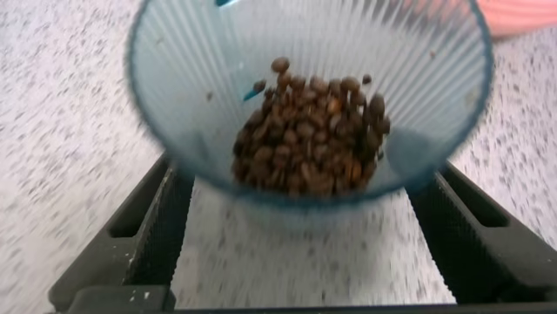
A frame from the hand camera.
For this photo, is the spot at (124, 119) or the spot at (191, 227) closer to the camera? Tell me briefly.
The spot at (191, 227) is nearer.
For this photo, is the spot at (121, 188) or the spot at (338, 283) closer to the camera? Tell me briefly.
The spot at (338, 283) is nearer.
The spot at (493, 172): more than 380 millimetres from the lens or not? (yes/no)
no
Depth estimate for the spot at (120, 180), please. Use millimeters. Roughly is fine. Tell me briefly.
Close to 168 millimetres.
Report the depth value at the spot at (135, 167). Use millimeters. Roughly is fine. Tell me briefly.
171 millimetres, roughly.
